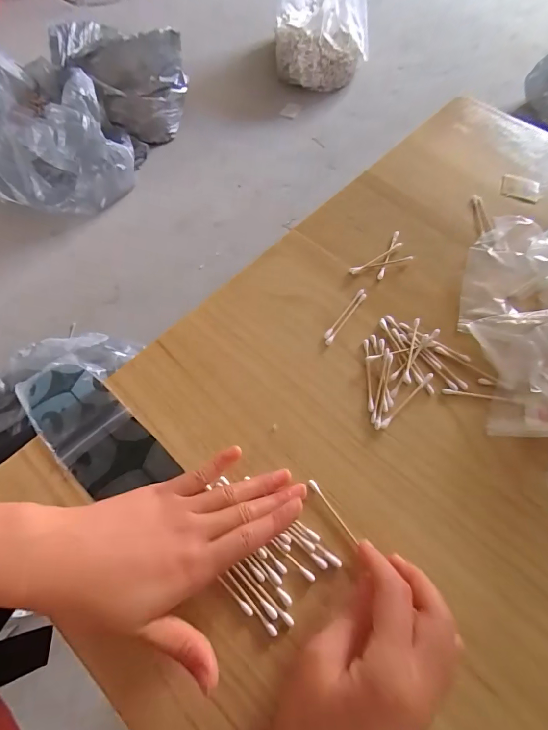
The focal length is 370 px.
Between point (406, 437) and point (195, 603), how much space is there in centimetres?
20.1

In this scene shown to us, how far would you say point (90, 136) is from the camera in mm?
1002

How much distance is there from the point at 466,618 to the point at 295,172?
4.103 feet

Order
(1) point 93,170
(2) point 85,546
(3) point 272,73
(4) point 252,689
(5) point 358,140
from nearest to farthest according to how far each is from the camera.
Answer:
(2) point 85,546
(4) point 252,689
(1) point 93,170
(5) point 358,140
(3) point 272,73

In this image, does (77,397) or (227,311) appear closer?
(77,397)

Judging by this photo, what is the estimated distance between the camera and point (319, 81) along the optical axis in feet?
4.412

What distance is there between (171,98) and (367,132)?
2.232ft

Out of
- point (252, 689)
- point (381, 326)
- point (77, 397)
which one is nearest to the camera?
point (252, 689)

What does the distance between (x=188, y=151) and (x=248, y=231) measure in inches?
15.15

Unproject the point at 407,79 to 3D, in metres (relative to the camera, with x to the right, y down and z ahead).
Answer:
(0.498, -1.065, 1.368)

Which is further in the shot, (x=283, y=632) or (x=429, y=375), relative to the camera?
(x=429, y=375)

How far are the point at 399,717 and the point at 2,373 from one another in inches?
37.63

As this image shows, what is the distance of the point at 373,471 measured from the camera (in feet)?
0.964

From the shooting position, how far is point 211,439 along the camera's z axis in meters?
0.306

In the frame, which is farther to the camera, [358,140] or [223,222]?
[358,140]

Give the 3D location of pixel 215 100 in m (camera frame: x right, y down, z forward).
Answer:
(-0.242, -1.094, 1.517)

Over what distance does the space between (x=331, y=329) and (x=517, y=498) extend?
0.202 m

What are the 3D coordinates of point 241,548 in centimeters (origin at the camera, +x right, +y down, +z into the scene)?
(-2.1, 12.0, 23.9)

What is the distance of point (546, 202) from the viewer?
434mm

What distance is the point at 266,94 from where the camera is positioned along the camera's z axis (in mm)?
1410

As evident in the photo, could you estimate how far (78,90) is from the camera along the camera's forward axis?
1.078m

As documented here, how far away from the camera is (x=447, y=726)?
0.225m

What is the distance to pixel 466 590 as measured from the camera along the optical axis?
0.258 meters
